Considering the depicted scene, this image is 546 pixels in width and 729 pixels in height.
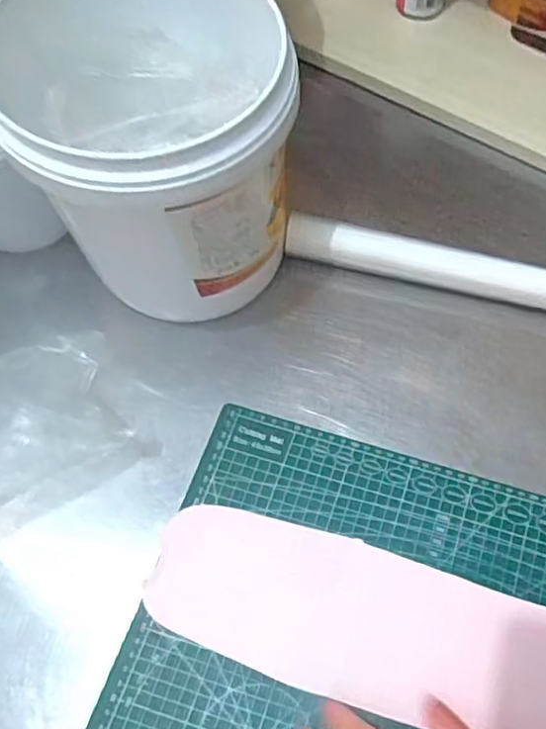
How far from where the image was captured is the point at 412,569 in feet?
1.46

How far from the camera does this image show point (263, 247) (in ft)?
1.73

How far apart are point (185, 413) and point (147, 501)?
0.266ft

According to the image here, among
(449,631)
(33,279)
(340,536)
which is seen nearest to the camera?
(449,631)

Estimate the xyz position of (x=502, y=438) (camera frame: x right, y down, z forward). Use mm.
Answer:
(191, 62, 494)

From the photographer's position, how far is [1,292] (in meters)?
0.61

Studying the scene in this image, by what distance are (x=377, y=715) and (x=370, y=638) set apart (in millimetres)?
53

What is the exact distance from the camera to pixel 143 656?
1.422 ft

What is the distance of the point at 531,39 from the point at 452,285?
33.9 cm

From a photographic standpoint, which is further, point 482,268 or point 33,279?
point 33,279

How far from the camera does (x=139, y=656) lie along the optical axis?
43.4 cm

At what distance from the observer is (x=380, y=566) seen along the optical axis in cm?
44.9

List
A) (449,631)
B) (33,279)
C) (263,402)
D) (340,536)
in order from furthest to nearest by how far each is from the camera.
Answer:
(33,279) > (263,402) > (340,536) > (449,631)

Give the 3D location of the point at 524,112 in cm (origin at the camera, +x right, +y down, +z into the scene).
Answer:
(25.9, -25.4, 65.3)

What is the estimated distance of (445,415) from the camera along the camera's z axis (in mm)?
508

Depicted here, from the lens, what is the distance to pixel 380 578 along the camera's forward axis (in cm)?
44.6

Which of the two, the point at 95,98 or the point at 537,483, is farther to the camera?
the point at 537,483

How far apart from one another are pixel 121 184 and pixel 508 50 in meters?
0.50

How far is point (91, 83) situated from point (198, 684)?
39.8 cm

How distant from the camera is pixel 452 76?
67.2 cm

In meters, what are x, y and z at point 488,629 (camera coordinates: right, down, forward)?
(0.156, 0.193, 0.415)

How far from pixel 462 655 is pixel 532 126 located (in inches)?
20.52
